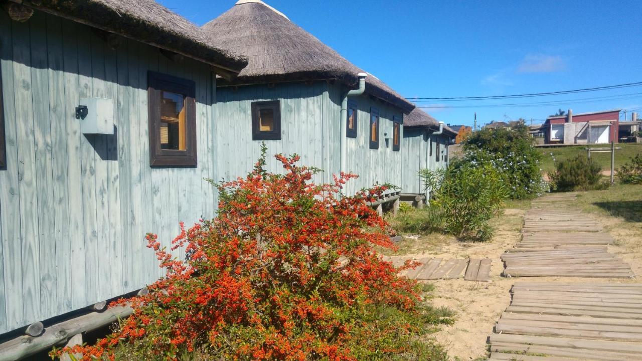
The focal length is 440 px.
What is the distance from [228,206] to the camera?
4.60m

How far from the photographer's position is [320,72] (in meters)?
7.95

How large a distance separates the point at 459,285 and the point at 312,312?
3.12m

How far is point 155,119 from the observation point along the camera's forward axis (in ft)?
15.2

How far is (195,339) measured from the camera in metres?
3.71

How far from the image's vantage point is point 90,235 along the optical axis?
12.9 ft

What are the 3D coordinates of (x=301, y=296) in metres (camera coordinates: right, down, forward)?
(-0.17, 1.01, 3.89)

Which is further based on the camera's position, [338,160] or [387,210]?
[387,210]

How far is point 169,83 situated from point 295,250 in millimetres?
2405

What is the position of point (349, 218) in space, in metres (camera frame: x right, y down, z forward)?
(0.28, 0.36, 4.27)

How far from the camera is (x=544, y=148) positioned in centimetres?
3875

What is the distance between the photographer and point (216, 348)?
365 centimetres

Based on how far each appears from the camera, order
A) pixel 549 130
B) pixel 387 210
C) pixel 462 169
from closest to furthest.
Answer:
pixel 462 169, pixel 387 210, pixel 549 130

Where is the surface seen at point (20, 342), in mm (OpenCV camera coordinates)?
(-2286, 1232, 3389)

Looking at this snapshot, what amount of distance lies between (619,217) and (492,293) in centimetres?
731

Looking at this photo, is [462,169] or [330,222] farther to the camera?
[462,169]

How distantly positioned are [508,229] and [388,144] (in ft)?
12.3

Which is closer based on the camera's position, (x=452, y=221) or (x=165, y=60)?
(x=165, y=60)

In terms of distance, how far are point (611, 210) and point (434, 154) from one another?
24.0 ft

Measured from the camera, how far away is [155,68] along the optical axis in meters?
4.71

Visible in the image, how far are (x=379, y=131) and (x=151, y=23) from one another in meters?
7.91

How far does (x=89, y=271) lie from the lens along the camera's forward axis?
3934 millimetres

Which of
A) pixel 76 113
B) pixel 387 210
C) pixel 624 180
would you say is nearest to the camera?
pixel 76 113
